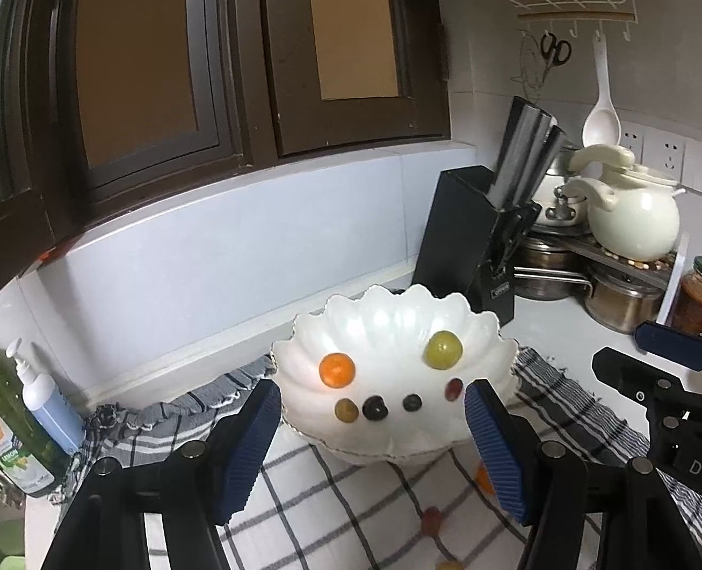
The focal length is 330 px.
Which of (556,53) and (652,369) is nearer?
(652,369)

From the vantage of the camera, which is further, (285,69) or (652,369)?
(285,69)

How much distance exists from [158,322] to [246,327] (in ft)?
0.427

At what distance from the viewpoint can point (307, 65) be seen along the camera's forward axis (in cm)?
42.1

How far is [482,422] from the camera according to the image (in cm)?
9.2

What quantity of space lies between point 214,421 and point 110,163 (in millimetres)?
419

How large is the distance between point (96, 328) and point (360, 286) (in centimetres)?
40.8

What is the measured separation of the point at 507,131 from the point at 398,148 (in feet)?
0.854

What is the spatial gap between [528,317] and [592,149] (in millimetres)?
285

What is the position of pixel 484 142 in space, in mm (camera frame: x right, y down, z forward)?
(256, -282, 566)

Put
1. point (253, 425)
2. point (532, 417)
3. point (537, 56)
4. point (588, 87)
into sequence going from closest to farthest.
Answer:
point (253, 425), point (532, 417), point (588, 87), point (537, 56)

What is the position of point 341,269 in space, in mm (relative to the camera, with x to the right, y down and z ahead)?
(-15, -25, 516)

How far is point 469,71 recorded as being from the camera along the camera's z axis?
19.62 inches

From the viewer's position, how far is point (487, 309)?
434mm

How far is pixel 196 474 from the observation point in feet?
0.216

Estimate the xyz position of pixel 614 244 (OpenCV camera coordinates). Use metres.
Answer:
(0.368, -0.062, 0.354)

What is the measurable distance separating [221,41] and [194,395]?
53.8cm

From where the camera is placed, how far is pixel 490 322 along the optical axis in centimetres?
38.5

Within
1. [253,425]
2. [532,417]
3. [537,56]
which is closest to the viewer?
[253,425]

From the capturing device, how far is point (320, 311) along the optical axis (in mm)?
499

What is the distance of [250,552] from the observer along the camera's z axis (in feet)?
0.722

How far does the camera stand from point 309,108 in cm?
45.2

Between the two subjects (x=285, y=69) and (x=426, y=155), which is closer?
(x=285, y=69)
